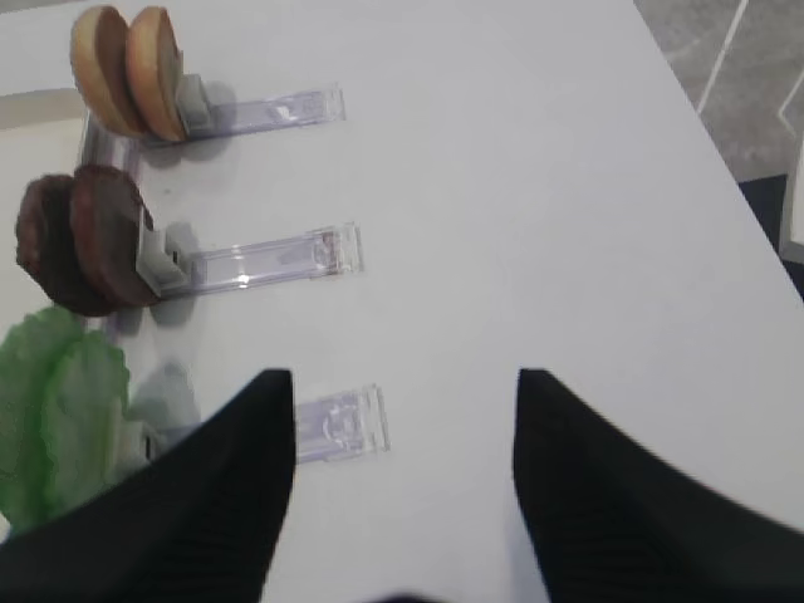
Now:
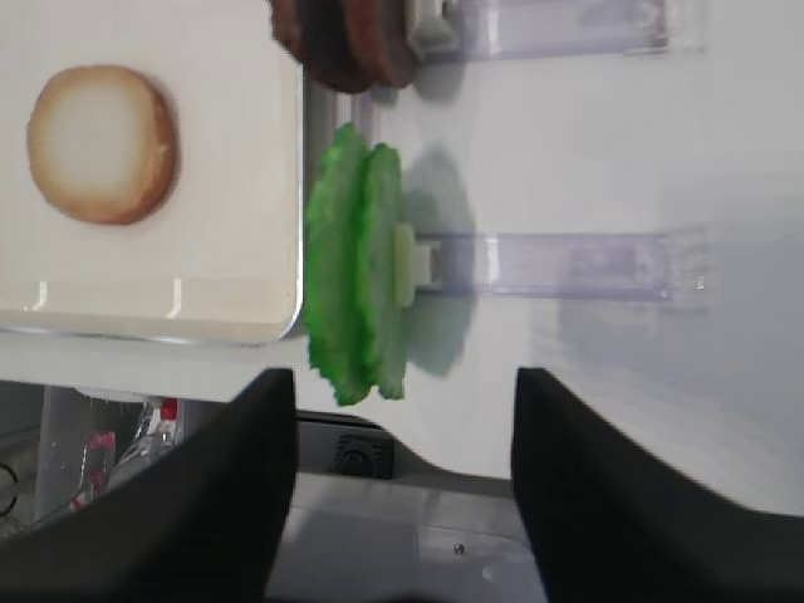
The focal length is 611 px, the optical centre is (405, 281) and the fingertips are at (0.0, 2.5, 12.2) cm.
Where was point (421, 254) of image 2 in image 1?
[131, 428]
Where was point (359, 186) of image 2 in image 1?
[52, 358]
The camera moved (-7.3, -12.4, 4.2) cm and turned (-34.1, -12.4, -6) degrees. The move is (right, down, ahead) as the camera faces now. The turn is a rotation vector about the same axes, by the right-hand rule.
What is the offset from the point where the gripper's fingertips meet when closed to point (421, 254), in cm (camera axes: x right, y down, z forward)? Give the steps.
Same point in image 1: (131, 428)
Lens distortion: small
Corrected for the turn = (131, 428) rotated by (34.1, 12.4, 6) degrees = (278, 31)
Disparity in y = 31 − 254 = -223 px
Pixels from centre = 31 − 281 = -250 px
Depth = (focal length × move down − pixels from centre × move ahead) ÷ disparity = (611 × (-12.4) − (-250) × 4.2) ÷ (-223) = (-7576.4 − (-1050)) ÷ (-223) = -6526.4 ÷ (-223) = 29.3 cm
Right of the camera = (x − centre x) × depth ÷ focal length = (421 − 405) × 29.3 ÷ 611 = 0.8 cm
Down from the camera = (y − centre y) × depth ÷ focal length = (254 − 281) × 29.3 ÷ 611 = -1.3 cm
Offset = (right, down, depth) − fingertips = (0.8, -1.3, 29.3) − (0.0, 2.5, 12.2) = (0.8, -3.8, 17.1) cm
Between the fingers? no
